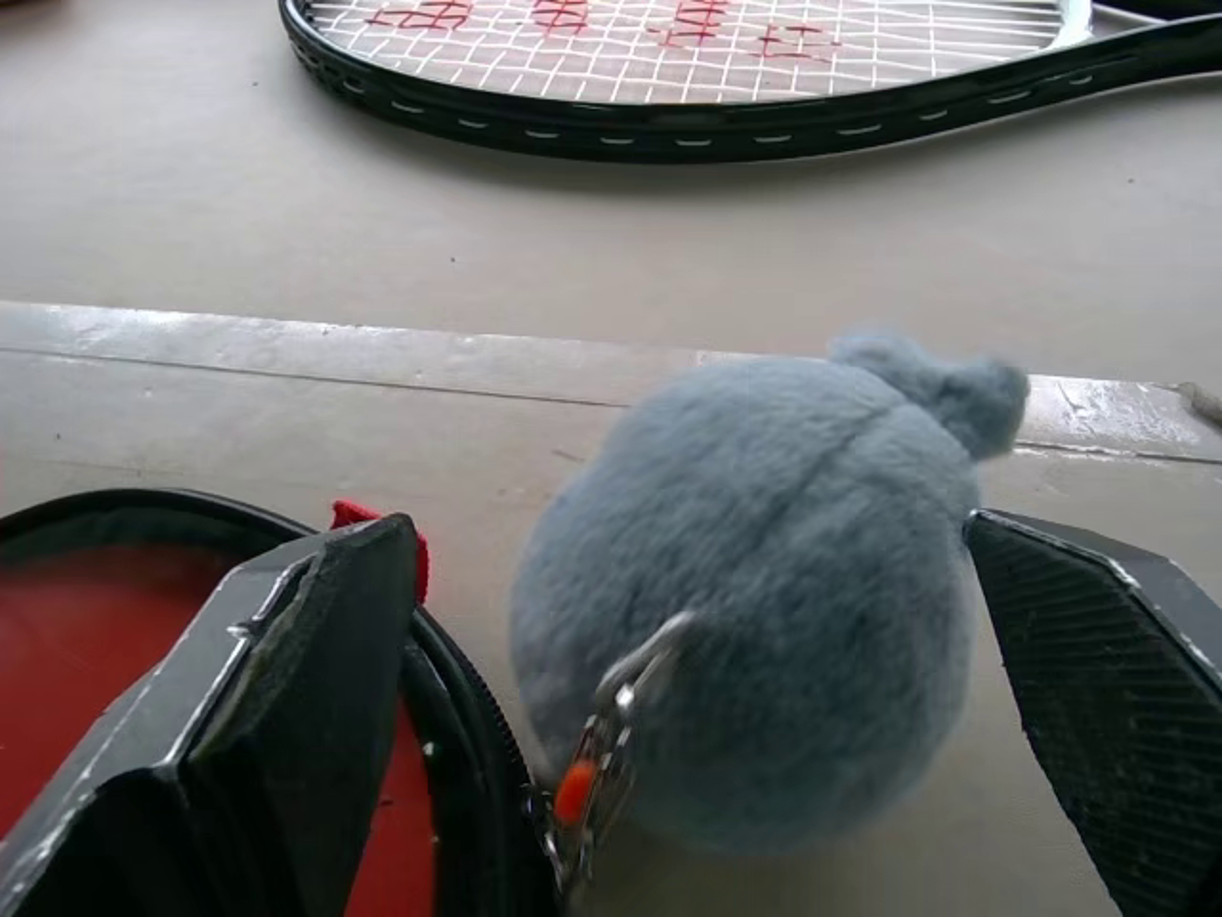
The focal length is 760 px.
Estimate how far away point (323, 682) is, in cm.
6.9
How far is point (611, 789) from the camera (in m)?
0.09
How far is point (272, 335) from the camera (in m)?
0.20
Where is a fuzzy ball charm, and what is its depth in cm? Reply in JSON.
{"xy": [766, 593], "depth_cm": 8.8}
